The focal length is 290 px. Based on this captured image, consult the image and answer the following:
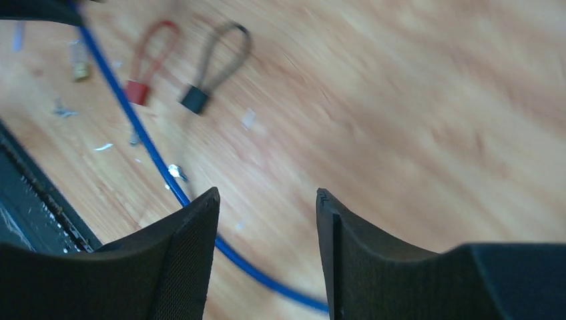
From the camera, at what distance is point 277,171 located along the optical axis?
37.5 centimetres

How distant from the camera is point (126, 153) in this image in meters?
0.443

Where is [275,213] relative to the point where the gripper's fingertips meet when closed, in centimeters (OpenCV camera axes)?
(0.0, 5.2, 22.2)

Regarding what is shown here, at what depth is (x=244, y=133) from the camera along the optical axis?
0.392 m

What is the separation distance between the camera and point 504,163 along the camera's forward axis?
1.008 ft

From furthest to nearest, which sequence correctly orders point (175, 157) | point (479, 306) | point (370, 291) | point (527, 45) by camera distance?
point (175, 157) > point (527, 45) > point (370, 291) > point (479, 306)

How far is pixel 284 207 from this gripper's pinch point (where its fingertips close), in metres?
0.224

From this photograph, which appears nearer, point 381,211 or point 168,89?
point 381,211

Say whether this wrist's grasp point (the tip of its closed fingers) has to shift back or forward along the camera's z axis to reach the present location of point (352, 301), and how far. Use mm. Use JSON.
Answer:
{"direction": "back", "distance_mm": 69}

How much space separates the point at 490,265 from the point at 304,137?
0.338 meters

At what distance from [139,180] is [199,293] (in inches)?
14.40

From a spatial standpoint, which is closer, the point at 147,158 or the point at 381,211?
the point at 381,211

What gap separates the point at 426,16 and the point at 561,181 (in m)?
0.230

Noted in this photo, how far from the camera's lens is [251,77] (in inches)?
15.60

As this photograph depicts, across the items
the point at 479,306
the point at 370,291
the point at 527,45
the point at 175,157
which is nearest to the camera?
the point at 479,306

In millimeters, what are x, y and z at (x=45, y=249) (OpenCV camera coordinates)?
(-389, 151, 469)

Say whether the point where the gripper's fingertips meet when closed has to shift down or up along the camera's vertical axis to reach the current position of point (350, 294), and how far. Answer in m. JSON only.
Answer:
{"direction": "down", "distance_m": 0.020}

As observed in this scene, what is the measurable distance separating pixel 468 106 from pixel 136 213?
464 millimetres

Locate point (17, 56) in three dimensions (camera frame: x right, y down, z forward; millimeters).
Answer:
(-489, -190, 529)

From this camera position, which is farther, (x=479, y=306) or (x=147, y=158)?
(x=147, y=158)

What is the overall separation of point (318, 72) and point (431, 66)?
0.134m

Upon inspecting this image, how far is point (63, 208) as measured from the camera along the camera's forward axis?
47.3 centimetres

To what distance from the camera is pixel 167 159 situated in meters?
0.422

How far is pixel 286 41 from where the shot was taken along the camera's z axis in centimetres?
38.7

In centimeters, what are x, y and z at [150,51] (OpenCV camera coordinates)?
(-20.4, -16.8, 44.7)

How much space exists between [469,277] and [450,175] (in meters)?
0.330

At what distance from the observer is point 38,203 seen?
1.588 feet
